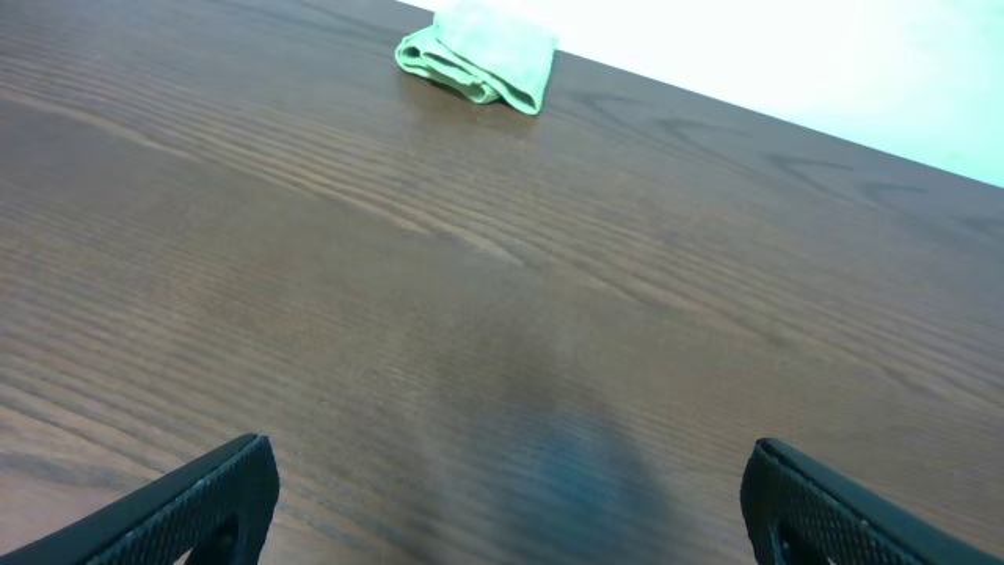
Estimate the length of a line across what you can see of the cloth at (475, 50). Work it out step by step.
Actual size ≈ 11.6 cm
Opposite edges: (424, 28), (547, 81)
Apparent size = sqrt((547 - 424)^2 + (81 - 28)^2) = 134 px
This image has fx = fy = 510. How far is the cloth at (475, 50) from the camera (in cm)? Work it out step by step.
Depth = focal length * actual size / apparent size = 510 * 11.6 / 134 = 44.1 cm
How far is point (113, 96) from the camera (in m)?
0.36
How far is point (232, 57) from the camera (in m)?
0.42
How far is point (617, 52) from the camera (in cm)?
56.5
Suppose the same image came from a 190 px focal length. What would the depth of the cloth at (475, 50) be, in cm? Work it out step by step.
Depth = focal length * actual size / apparent size = 190 * 11.6 / 134 = 16.4 cm
